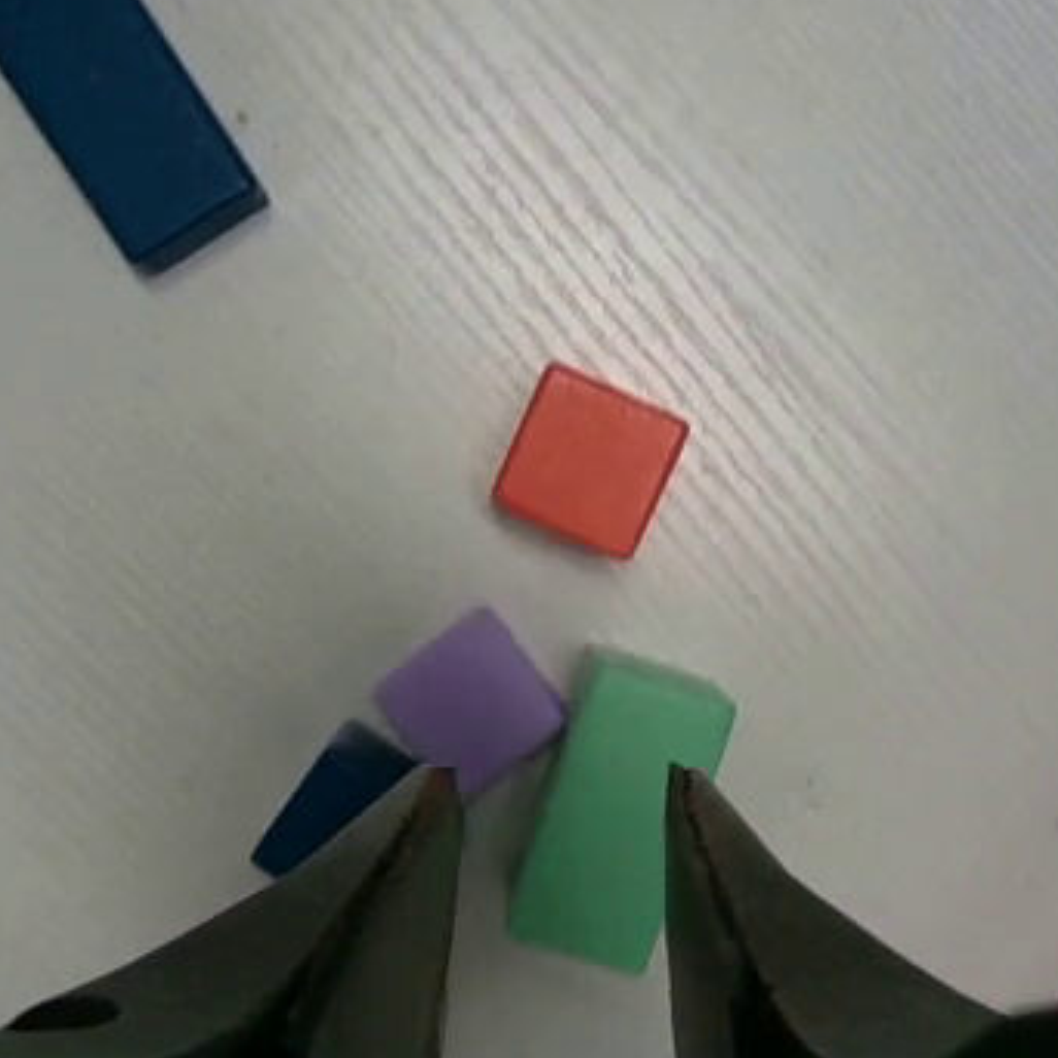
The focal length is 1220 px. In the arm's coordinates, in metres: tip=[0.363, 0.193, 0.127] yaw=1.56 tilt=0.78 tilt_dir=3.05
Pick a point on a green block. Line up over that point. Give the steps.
Green block: at (592, 873)
Going straight down, the gripper lands at: (542, 688)
Gap right in the picture ≈ 0.009 m
Gap up in the picture ≈ -0.036 m
Picture right, in the arm's axes = (cos(yaw), sin(yaw)) = (cos(1.56), sin(1.56)) = (0.011, 1.000)
Picture up, in the arm's axes = (-sin(yaw), cos(yaw)) = (-1.000, 0.011)
Move = gap right * picture right + gap up * picture up = 0.009 * (0.011, 1.000) + (-0.036) * (-1.000, 0.011) = (0.036, 0.009) m
New position = tip + move = (0.363, 0.193) + (0.036, 0.009) = (0.399, 0.202) m
Distance to move = sqrt(0.036^2 + 0.009^2) = 0.037 m
Already lined up (within 0.02 m)? 0.037 >= 0.02, so no
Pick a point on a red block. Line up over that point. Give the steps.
Red block: at (592, 459)
Going straight down, the gripper lands at: (542, 688)
Gap right in the picture ≈ 0.009 m
Gap up in the picture ≈ 0.045 m
Picture right, in the arm's axes = (cos(yaw), sin(yaw)) = (cos(1.56), sin(1.56)) = (0.011, 1.000)
Picture up, in the arm's axes = (-sin(yaw), cos(yaw)) = (-1.000, 0.011)
Move = gap right * picture right + gap up * picture up = 0.009 * (0.011, 1.000) + 0.045 * (-1.000, 0.011) = (-0.045, 0.009) m
New position = tip + move = (0.363, 0.193) + (-0.045, 0.009) = (0.318, 0.202) m
Distance to move = sqrt((-0.045)^2 + 0.009^2) = 0.046 m
Already lined up (within 0.02 m)? 0.046 >= 0.02, so no
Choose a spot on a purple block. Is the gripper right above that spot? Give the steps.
Purple block: at (468, 703)
Going straight down, the gripper lands at: (542, 688)
Gap right in the picture ≈ -0.015 m
Gap up in the picture ≈ -0.003 m
Picture right, in the arm's axes = (cos(yaw), sin(yaw)) = (cos(1.56), sin(1.56)) = (0.011, 1.000)
Picture up, in the arm's axes = (-sin(yaw), cos(yaw)) = (-1.000, 0.011)
Move = gap right * picture right + gap up * picture up = -0.015 * (0.011, 1.000) + (-0.003) * (-1.000, 0.011) = (0.003, -0.015) m
New position = tip + move = (0.363, 0.193) + (0.003, -0.015) = (0.366, 0.178) m
Distance to move = sqrt(0.003^2 + (-0.015)^2) = 0.015 m
Lined up (within 0.02 m)? 0.015 < 0.02, so yes
